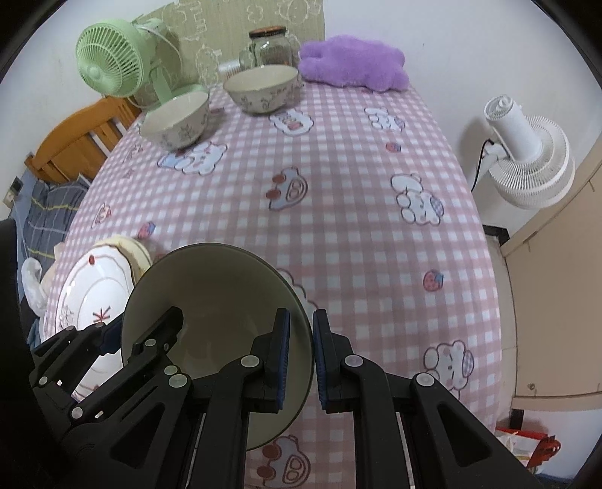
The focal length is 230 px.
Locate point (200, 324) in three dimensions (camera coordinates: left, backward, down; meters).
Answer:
(0.069, -0.148, 0.046)

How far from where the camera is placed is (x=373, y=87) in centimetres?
35.8

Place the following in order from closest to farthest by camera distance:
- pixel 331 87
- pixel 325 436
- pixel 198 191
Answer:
pixel 325 436 → pixel 198 191 → pixel 331 87

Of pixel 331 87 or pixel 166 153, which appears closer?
pixel 166 153

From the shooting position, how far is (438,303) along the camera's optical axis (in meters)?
0.200

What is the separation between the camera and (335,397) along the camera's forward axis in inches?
2.55

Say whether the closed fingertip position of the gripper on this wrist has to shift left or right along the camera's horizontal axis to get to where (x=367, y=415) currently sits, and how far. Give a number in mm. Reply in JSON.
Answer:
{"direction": "right", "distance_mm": 18}

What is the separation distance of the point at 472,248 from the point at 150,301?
1.050 ft

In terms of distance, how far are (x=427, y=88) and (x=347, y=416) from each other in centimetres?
68.9

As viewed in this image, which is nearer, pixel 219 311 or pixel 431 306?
pixel 219 311

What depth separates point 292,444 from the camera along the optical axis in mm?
159

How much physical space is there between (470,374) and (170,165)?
495 millimetres

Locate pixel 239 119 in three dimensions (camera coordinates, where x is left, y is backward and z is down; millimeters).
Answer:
(105, -350, -246)

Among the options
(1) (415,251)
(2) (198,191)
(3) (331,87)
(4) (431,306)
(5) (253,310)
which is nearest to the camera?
(5) (253,310)

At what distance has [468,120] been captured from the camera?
1.495ft

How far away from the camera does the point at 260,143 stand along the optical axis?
12.28 inches

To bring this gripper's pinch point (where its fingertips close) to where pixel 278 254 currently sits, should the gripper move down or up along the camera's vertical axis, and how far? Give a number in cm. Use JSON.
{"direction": "up", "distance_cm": 4.0}

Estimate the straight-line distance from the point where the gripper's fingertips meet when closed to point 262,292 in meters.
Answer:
0.028

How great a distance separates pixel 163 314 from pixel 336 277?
155mm

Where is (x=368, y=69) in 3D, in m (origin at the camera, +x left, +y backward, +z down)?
(-0.136, -0.326, -0.370)

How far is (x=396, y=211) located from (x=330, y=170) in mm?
98

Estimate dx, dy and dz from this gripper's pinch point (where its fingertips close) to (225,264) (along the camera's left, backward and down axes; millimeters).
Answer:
(45, -6, -32)

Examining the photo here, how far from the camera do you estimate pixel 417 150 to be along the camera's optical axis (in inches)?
11.34

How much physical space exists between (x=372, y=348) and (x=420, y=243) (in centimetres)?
12.3

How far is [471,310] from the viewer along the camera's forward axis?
7.56 inches

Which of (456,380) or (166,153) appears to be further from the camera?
(166,153)

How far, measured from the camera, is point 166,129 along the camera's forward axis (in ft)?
0.827
